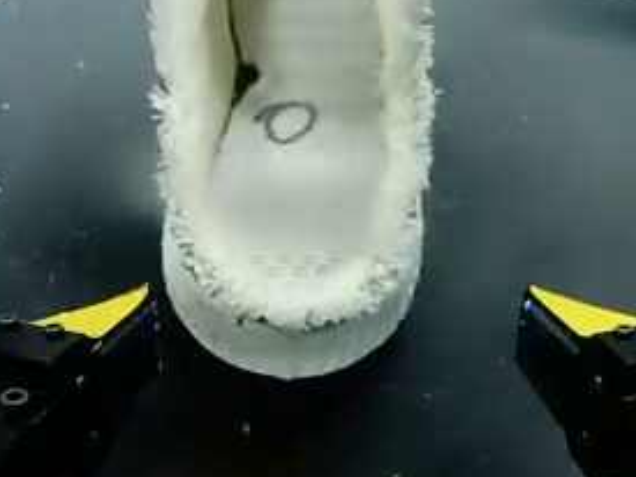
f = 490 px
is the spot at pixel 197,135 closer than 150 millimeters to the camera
Yep
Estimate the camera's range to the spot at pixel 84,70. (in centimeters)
20.6 centimeters
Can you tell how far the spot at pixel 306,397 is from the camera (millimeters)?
135 millimeters
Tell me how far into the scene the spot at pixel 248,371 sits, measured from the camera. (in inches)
5.4 inches
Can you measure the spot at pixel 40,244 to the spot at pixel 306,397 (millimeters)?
103 millimeters
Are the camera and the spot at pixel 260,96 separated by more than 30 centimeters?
Nope
